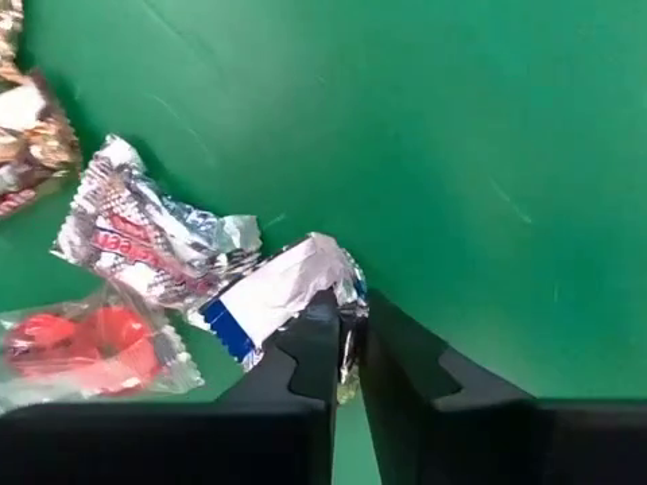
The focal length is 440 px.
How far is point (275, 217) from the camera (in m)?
0.112
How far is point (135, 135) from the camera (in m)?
0.113
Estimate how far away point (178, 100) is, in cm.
11.0
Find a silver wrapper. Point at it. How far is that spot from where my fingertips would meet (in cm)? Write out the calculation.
Where the fingertips would meet: at (356, 316), depth ≈ 10.9 cm
Silver wrapper: at (151, 243), depth ≈ 10.7 cm
Forward = object depth - fingertip depth = 10.7 - 10.9 = -0.2 cm
Right of the fingertips ≈ -5.0 cm
Down from the fingertips ≈ -1.8 cm
Distance = sqrt(forward^2 + right^2 + down^2) = sqrt((-0.2)^2 + (-5.0)^2 + (-1.8)^2) = 5.3 cm
